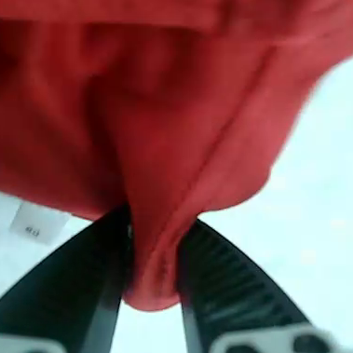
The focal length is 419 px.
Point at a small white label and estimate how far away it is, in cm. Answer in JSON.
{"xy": [37, 223], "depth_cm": 15.2}
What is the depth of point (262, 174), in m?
0.14
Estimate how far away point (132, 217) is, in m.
0.12
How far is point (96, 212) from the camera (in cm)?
14.0
